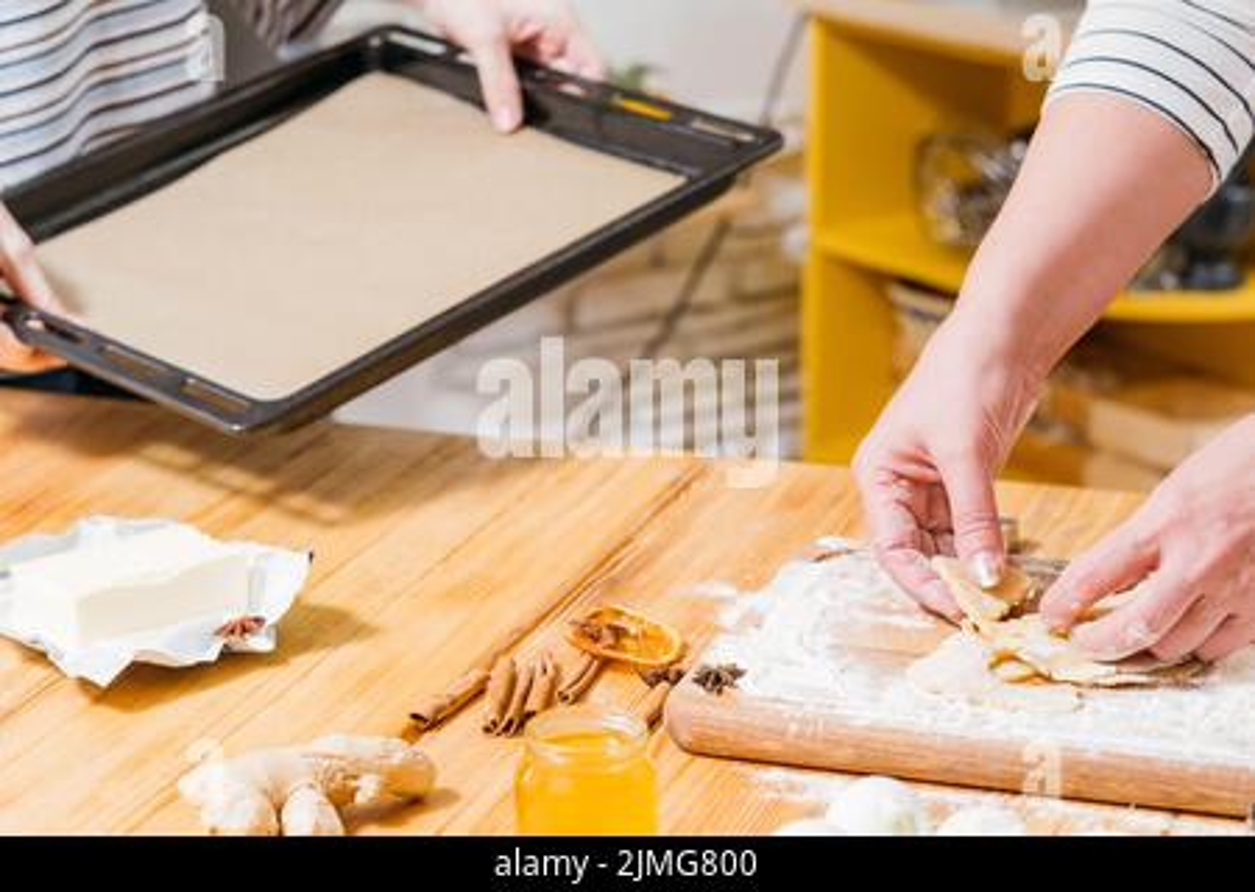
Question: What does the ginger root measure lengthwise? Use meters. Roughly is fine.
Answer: 0.1 m.

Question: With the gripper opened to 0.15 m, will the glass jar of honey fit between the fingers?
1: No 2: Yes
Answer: 2: Yes

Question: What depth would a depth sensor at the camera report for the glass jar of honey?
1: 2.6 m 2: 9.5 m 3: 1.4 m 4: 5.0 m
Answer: 3: 1.4 m

